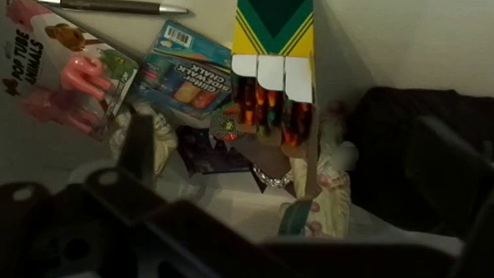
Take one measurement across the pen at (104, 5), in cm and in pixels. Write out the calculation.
Actual span ~ 14.0 cm
Endpoints: (36, 1), (189, 11)
Span in pixels = sqrt((189 - 36)**2 + (11 - 1)**2) = 153 px
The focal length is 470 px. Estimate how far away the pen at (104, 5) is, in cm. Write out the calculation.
Depth = focal length * actual span / span in pixels = 470 * 14.0 / 153 = 43.0 cm
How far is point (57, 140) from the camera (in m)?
0.656
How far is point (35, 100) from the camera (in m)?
0.509
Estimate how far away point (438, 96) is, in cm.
44.8
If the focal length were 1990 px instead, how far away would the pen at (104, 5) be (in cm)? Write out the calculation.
Depth = focal length * actual span / span in pixels = 1990 * 14.0 / 153 = 182.1 cm
